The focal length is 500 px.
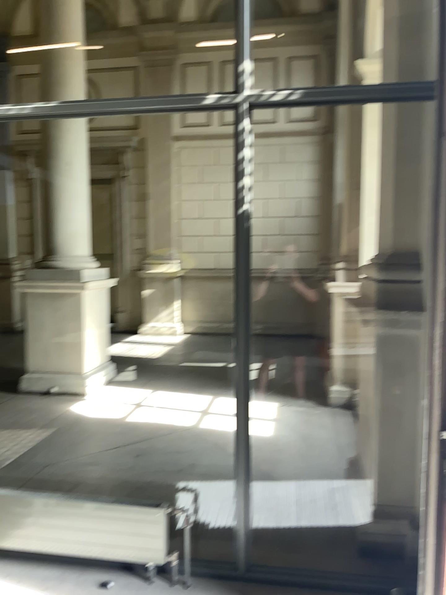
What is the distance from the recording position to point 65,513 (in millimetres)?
2484

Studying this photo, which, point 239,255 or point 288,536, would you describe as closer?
point 239,255

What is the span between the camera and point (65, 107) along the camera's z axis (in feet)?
7.87

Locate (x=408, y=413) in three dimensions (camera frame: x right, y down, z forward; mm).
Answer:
(990, 650, 2623)

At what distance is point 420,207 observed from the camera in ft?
8.27

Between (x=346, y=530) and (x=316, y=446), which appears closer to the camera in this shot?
(x=346, y=530)

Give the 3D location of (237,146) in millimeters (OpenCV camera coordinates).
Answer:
(70, -679, 2326)

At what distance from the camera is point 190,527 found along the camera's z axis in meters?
2.90

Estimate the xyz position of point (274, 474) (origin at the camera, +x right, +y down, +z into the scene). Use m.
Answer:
(0.37, 1.32, 3.56)

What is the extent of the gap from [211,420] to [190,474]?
113 cm

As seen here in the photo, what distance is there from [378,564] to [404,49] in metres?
2.73

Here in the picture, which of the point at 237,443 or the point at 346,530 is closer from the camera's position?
the point at 346,530

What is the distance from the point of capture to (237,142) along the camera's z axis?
2318 mm

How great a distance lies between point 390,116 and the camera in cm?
299

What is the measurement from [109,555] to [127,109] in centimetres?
221

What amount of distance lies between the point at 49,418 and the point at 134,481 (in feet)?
5.34

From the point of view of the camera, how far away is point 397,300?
265 cm

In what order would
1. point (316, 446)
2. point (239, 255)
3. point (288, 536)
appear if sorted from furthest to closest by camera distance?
1. point (316, 446)
2. point (288, 536)
3. point (239, 255)

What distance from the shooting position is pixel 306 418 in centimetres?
487

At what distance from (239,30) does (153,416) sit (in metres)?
3.55

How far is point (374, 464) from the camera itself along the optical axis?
2689 millimetres

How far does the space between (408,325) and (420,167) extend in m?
0.81

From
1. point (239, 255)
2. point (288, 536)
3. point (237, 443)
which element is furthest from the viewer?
point (237, 443)
